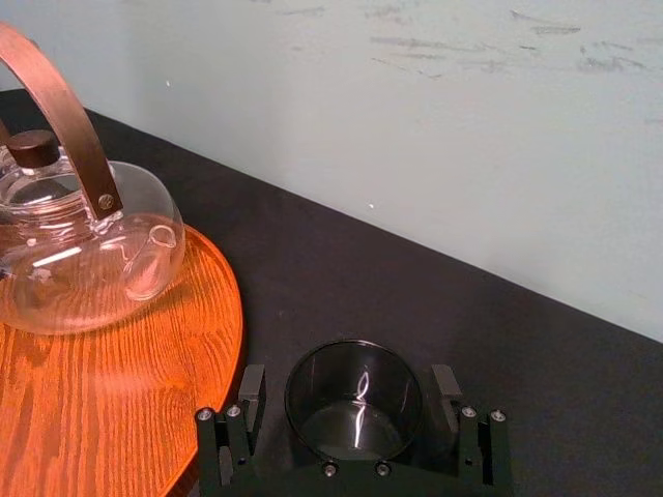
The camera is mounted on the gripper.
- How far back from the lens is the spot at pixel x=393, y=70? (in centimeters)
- about 32.1 centimetres
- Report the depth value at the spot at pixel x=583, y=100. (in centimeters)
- about 25.8 centimetres
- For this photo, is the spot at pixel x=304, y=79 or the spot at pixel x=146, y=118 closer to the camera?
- the spot at pixel x=304, y=79
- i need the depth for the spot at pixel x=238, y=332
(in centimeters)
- about 28.1 centimetres
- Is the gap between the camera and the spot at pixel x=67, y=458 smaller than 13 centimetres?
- no
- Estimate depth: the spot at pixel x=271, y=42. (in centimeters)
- about 37.6 centimetres
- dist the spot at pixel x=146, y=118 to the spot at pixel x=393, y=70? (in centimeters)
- about 39.5 centimetres
